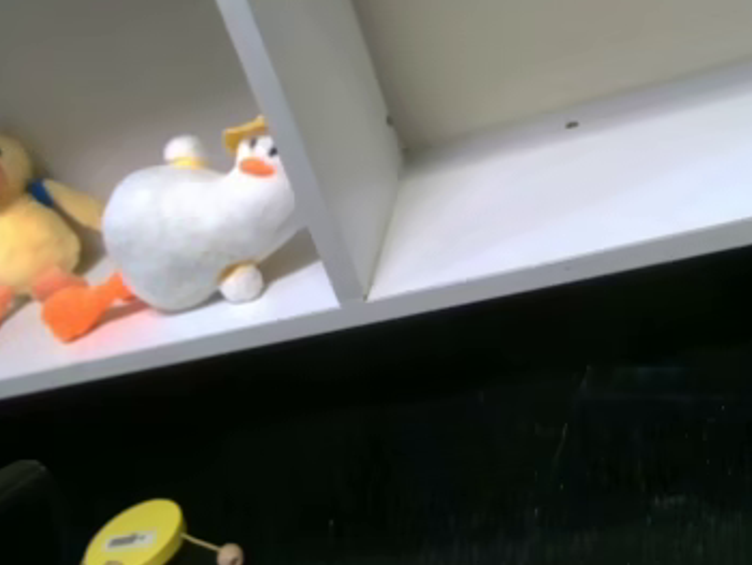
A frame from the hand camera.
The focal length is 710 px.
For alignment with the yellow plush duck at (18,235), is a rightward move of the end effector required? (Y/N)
N

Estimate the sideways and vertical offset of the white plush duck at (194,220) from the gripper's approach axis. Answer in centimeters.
10.2 centimeters to the left and 6.9 centimeters down

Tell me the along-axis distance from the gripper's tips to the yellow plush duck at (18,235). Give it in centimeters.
Approximately 32.4 centimeters

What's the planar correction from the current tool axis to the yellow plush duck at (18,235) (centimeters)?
24.5 centimeters to the left and 12.0 centimeters down

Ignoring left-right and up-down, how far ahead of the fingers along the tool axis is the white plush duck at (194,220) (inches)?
Approximately 9.3 inches

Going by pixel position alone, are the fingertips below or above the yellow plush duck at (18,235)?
Below

